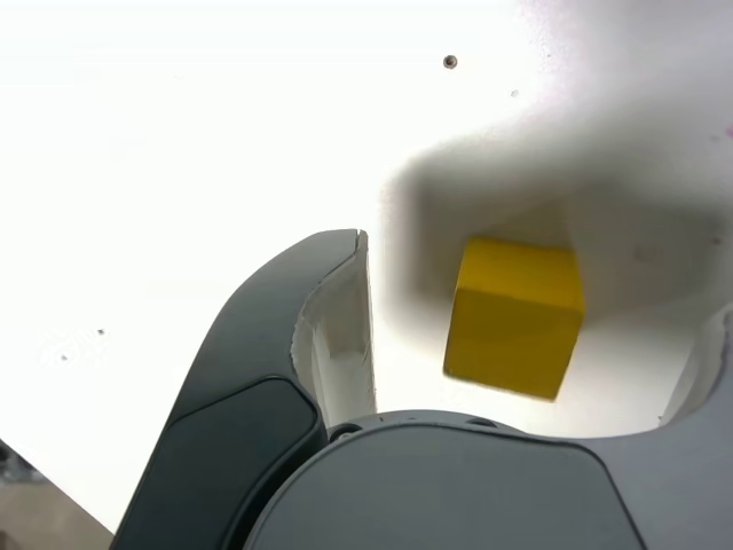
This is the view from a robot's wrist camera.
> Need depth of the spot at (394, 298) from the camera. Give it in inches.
8.0 inches
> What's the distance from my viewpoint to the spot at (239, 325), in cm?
8.6 centimeters
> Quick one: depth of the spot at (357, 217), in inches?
7.4 inches
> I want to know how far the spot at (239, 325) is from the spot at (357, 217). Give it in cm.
10.9 centimeters
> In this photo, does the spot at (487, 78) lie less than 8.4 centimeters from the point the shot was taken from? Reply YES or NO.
NO
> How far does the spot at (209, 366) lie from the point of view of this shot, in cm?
7.9 centimeters
